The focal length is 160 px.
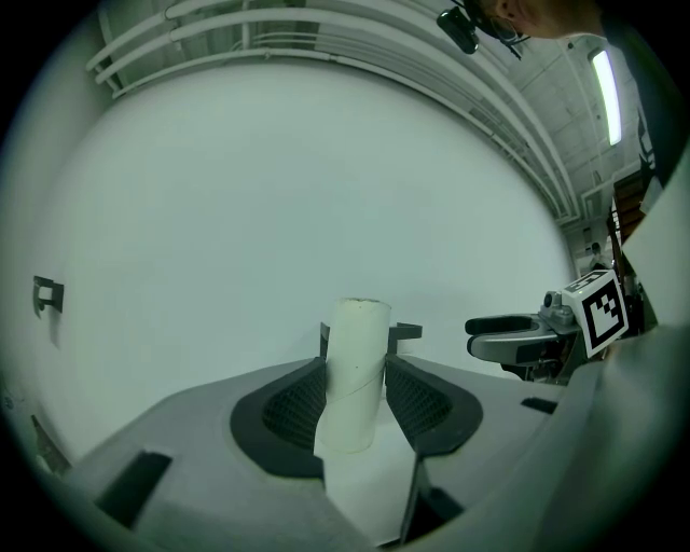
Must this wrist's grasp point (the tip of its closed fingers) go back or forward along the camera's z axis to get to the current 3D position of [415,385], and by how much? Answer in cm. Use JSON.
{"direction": "back", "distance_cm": 3.6}

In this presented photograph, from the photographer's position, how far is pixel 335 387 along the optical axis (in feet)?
0.339

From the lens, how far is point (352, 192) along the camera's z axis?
39.2cm

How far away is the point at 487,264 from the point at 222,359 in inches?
33.19

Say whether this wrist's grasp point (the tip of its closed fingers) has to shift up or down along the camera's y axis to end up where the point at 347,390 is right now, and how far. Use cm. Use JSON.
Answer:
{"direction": "down", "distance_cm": 2.9}

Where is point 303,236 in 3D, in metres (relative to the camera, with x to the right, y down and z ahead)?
(-0.096, -0.084, 0.338)

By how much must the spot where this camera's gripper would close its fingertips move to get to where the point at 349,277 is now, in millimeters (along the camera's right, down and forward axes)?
(-4, -49, 239)

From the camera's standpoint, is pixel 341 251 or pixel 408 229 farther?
pixel 408 229

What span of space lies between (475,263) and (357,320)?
581 mm

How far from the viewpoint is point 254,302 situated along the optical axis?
290 mm

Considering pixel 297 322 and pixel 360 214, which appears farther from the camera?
pixel 360 214

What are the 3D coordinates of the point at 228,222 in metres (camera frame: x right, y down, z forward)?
(-0.263, -0.116, 0.300)

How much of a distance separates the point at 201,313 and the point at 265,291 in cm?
14.5

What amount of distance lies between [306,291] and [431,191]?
0.515 m

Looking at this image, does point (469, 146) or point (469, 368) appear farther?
point (469, 146)

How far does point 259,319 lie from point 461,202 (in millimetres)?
762

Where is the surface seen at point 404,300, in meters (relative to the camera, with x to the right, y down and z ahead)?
(0.136, 0.059, 0.377)

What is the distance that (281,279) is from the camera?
311 millimetres

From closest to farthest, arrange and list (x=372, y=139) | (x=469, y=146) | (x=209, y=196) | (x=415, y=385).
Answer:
(x=415, y=385) → (x=209, y=196) → (x=372, y=139) → (x=469, y=146)

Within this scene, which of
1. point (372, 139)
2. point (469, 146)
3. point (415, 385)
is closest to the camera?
point (415, 385)

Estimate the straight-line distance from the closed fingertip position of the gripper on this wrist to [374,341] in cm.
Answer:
1.3

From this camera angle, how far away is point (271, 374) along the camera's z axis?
0.076 meters

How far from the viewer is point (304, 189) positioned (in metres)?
0.360

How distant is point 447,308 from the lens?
41.0 centimetres

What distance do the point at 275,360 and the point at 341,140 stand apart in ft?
2.029

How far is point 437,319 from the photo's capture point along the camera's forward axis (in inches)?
15.51

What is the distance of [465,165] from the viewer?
2.055 feet
